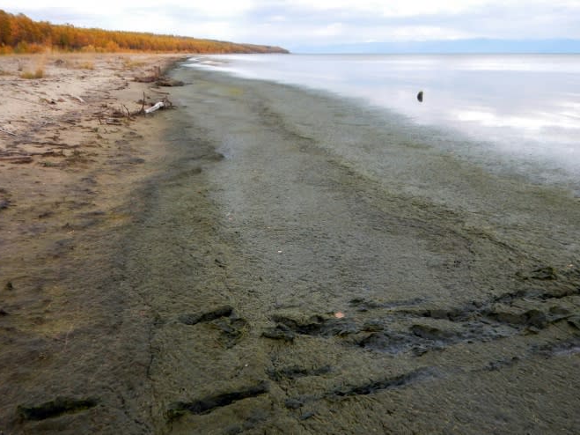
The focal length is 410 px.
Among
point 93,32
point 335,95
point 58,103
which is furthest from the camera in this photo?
point 93,32

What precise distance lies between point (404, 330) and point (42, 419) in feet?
4.96

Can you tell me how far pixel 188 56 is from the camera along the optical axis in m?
53.3

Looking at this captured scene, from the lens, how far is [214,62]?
39113 millimetres

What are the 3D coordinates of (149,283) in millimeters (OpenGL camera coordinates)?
(-802, -374, -2371)

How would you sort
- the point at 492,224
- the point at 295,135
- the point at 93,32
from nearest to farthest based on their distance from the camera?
the point at 492,224 < the point at 295,135 < the point at 93,32

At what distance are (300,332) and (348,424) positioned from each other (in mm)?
560

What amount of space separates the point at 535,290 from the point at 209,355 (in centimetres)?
177

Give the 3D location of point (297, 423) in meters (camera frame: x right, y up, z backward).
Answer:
(0.03, -0.73, -1.47)

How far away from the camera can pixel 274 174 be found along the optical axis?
451cm

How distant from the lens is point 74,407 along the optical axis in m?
1.54

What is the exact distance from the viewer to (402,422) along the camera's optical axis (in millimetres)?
1465

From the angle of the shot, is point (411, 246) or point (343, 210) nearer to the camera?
point (411, 246)

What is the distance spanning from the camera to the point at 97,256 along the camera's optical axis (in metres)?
2.64

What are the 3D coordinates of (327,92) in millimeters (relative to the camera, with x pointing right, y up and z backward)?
(1351, 4451, -14598)

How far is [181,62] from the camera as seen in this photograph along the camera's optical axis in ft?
115

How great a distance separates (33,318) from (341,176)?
316 centimetres

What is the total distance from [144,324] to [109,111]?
729 cm

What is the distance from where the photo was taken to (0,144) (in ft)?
17.2

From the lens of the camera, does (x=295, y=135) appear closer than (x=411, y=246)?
No

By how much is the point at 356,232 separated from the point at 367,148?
9.83 ft

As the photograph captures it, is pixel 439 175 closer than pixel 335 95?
Yes

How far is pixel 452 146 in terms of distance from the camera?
5974mm
